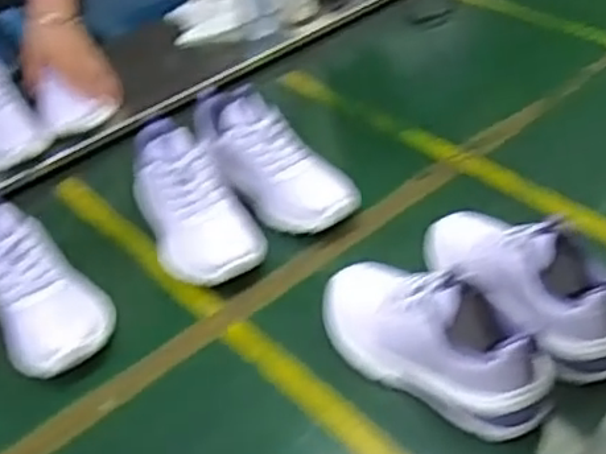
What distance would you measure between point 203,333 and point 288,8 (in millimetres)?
612

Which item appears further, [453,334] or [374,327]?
[374,327]

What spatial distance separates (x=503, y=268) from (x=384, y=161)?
71.5 centimetres

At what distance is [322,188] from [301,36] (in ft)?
1.61

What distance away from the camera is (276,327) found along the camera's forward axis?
79.5cm

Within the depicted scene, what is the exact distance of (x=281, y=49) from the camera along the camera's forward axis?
1.29 metres

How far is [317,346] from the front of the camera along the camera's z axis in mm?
763

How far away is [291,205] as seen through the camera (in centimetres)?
88.5

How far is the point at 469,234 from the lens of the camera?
0.79 metres

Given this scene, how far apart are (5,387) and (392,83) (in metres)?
0.85

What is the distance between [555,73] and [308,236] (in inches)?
22.56

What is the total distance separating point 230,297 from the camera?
0.84 meters

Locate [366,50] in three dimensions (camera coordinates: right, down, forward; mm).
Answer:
(111, -300, 1382)

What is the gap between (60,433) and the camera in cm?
74.7

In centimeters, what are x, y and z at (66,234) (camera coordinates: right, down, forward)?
(-30.0, 1.0, 106.0)

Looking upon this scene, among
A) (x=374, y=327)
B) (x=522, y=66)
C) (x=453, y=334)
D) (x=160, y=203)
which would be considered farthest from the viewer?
(x=522, y=66)

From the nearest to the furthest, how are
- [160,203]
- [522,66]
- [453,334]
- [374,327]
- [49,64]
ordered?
1. [453,334]
2. [374,327]
3. [160,203]
4. [49,64]
5. [522,66]

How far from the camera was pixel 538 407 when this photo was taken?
2.142 feet

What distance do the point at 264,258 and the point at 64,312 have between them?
0.683ft

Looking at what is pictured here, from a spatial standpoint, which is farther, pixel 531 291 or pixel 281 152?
pixel 281 152

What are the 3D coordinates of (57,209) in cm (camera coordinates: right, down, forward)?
(-31.0, -2.2, 105.6)

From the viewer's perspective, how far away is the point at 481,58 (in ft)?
4.30
